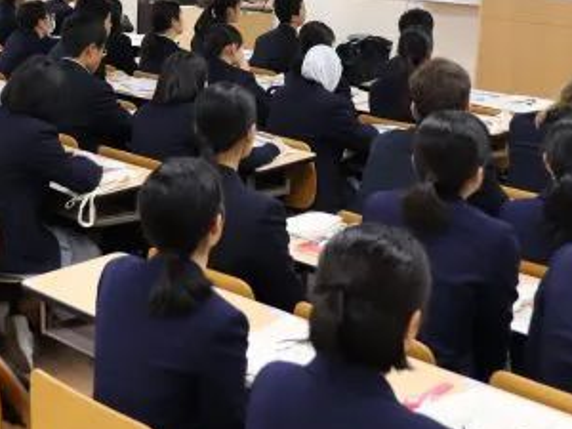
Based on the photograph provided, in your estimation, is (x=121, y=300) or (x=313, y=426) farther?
(x=121, y=300)

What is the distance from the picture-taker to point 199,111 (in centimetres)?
326

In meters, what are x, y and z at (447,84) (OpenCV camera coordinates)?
(0.57, -0.46, 4.23)

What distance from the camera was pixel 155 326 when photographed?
7.52 feet

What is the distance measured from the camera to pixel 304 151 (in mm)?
5055

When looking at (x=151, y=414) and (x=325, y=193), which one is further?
(x=325, y=193)

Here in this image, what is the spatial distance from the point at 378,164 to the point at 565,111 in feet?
2.30

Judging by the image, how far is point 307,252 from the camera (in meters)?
3.52

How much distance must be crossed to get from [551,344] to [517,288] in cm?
44

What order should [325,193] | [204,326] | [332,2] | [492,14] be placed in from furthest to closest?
1. [332,2]
2. [492,14]
3. [325,193]
4. [204,326]

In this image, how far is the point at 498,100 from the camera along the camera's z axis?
682cm

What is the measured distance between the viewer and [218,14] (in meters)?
7.36

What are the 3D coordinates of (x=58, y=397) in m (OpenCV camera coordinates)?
(-0.44, 0.35, 2.28)

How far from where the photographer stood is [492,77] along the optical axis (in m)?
9.65

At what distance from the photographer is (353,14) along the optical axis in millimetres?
11390

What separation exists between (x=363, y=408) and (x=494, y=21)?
26.6ft

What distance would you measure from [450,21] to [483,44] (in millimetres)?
1105

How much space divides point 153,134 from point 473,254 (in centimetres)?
223

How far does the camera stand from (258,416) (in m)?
1.99

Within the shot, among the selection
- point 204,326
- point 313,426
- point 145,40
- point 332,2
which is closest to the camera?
point 313,426

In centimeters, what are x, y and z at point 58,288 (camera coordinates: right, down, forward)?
(-59, 19, 308)

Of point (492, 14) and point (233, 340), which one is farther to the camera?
point (492, 14)

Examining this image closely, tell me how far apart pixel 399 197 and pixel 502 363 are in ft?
1.63
